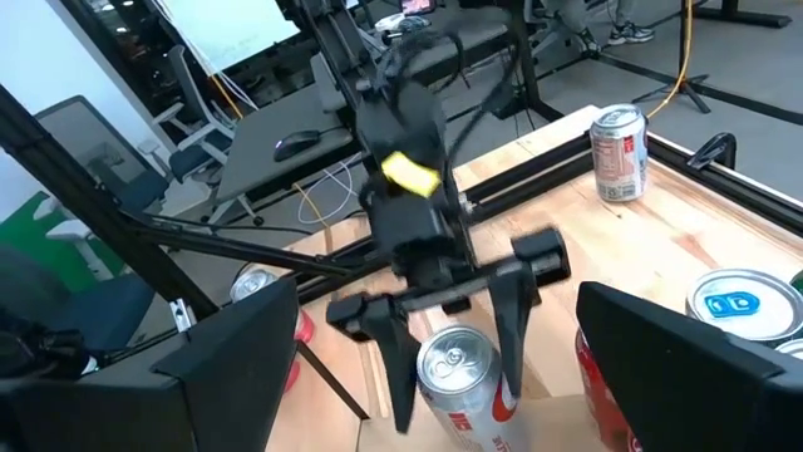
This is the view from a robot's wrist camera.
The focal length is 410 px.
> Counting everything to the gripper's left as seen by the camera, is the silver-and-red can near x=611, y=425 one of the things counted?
No
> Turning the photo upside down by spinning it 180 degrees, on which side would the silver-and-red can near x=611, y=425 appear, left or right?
Left
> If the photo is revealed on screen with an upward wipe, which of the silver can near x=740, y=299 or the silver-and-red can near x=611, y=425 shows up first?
The silver-and-red can
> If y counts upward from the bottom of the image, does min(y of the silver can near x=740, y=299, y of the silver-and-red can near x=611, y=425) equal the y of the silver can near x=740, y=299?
No
